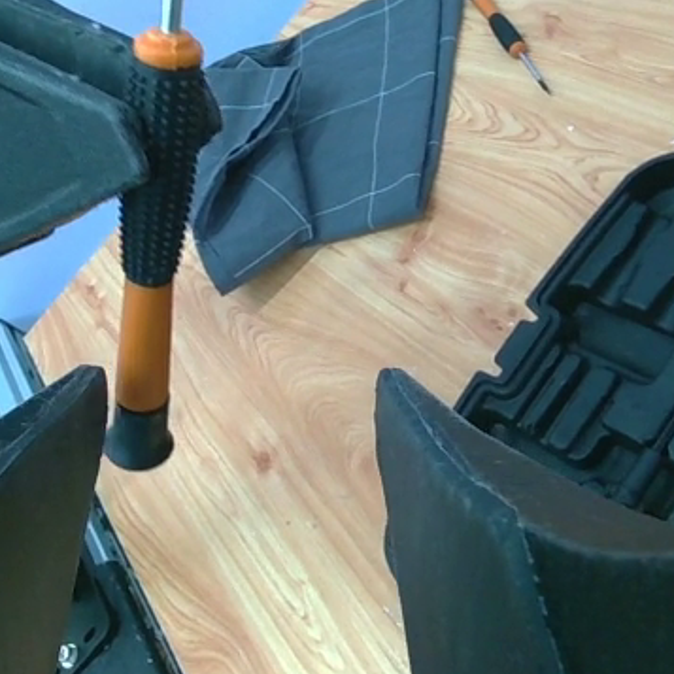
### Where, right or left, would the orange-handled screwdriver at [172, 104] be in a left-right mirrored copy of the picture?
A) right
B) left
A

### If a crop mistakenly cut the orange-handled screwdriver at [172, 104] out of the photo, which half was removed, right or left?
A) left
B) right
A

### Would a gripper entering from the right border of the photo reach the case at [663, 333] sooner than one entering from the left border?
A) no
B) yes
B

